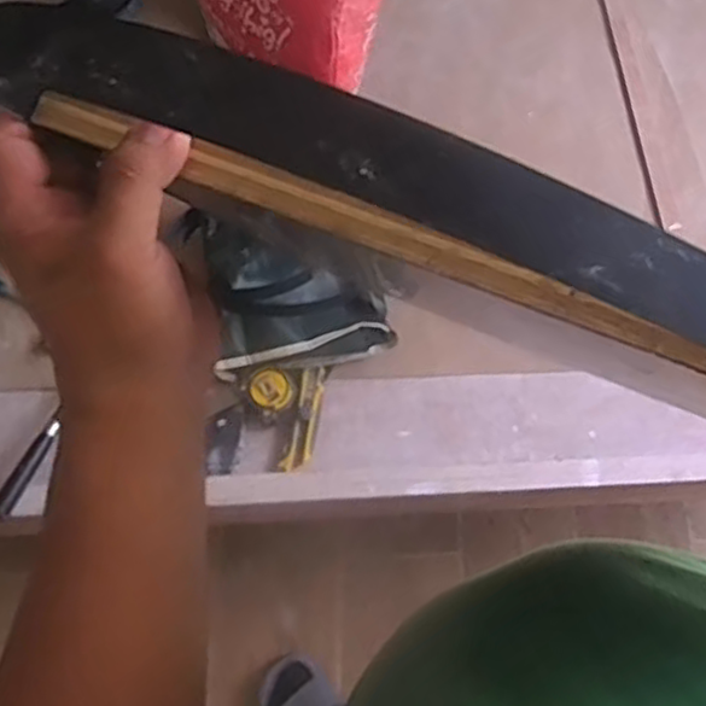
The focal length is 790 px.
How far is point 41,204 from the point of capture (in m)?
0.327

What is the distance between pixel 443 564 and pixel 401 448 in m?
0.311

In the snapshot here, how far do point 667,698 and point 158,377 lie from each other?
0.723 ft

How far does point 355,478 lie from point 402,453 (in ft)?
0.313

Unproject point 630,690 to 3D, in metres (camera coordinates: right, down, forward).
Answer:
(0.105, 0.121, 0.303)

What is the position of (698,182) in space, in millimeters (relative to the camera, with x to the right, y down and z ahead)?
(545, -266, 1148)

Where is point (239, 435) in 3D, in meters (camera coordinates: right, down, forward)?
(-0.138, 0.097, 1.112)

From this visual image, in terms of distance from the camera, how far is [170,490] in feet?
1.149

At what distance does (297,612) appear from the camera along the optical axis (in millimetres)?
1353

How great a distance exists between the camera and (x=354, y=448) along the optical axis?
110.6 cm

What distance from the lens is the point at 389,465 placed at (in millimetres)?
1095

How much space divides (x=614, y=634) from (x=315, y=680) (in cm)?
105.7

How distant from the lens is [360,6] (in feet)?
3.063

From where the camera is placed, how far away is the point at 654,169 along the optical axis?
3.818 feet

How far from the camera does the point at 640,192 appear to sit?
3.798 ft

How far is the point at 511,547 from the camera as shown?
1.385 metres
